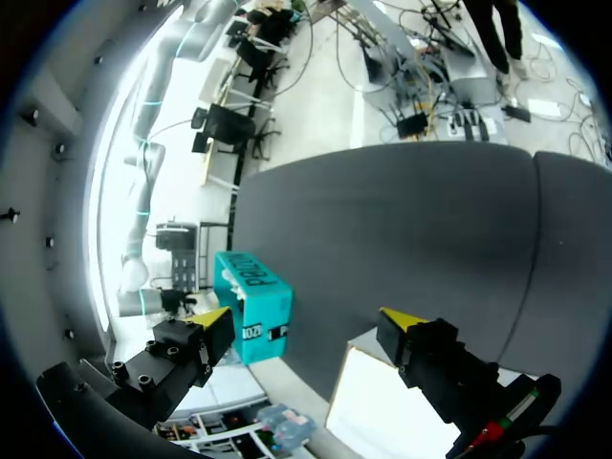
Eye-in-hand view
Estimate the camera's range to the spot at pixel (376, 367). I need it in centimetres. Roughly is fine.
around 26 cm

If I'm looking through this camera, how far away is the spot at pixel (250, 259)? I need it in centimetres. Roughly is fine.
around 80 cm

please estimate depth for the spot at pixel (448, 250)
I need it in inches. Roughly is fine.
around 11 in

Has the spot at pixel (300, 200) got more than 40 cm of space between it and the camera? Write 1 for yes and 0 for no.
1

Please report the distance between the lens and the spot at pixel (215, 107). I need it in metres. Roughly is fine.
around 1.78 m

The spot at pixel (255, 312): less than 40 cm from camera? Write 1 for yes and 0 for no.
0

